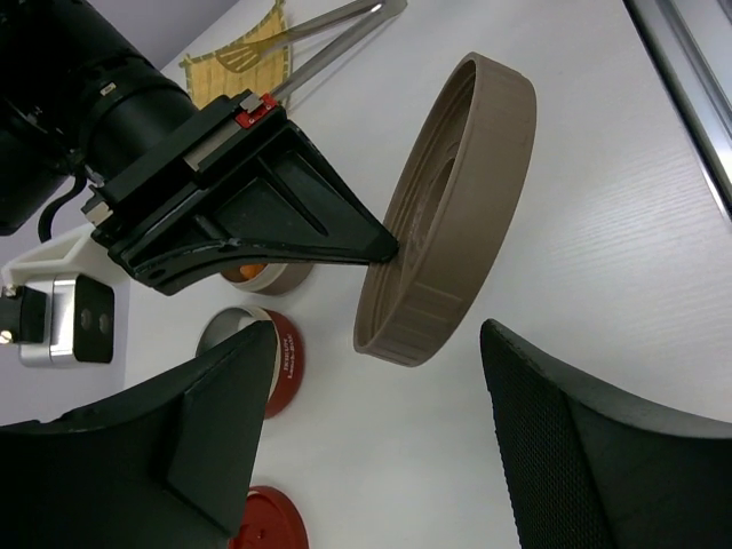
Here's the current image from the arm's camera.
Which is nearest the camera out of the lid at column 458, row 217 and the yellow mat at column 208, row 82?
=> The lid.
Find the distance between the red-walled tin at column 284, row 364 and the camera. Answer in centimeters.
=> About 42.0 centimeters.
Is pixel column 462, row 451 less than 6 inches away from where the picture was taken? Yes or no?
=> No.
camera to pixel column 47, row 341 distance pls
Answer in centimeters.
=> About 19.0 centimeters.
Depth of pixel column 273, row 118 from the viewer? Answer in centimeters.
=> About 20.0 centimeters.
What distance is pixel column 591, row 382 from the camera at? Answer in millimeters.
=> About 92 millimeters.
